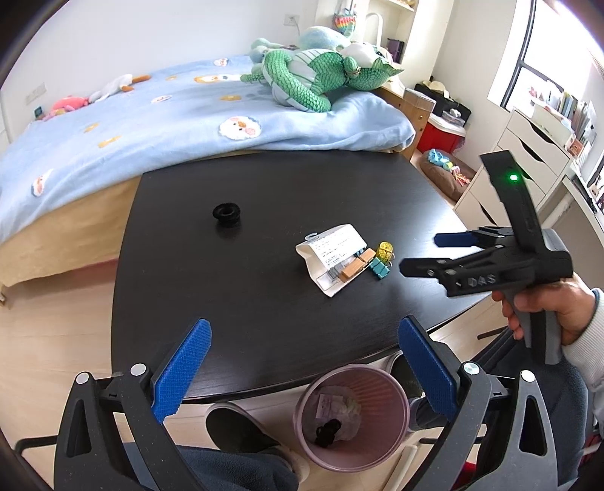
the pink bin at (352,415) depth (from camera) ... 46.7 centimetres
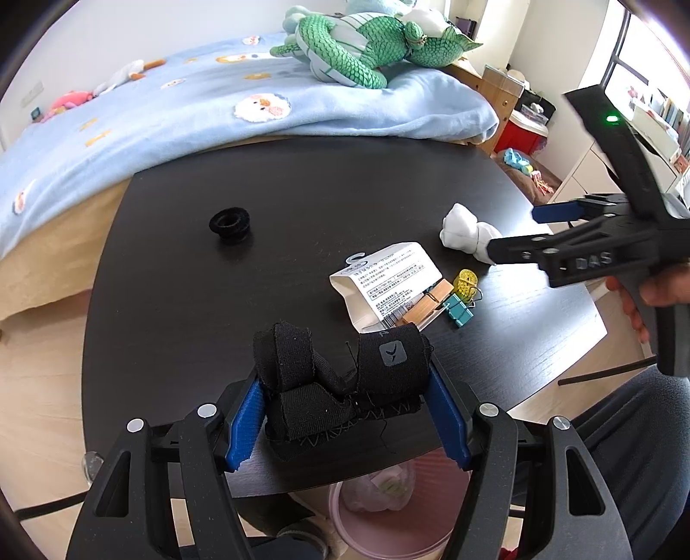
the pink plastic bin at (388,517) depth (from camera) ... 35.9 centimetres
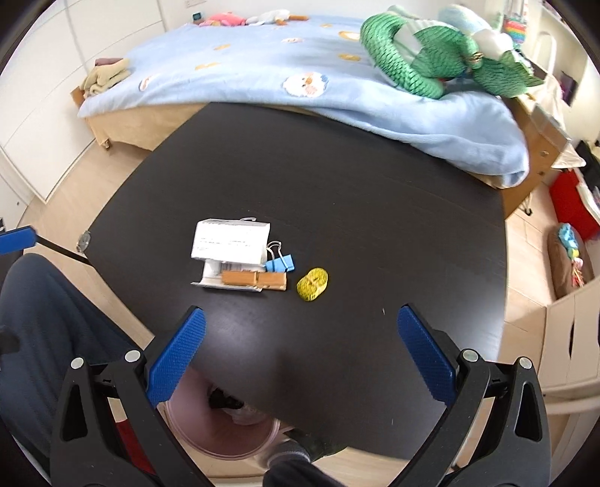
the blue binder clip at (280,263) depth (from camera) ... 21.6 centimetres
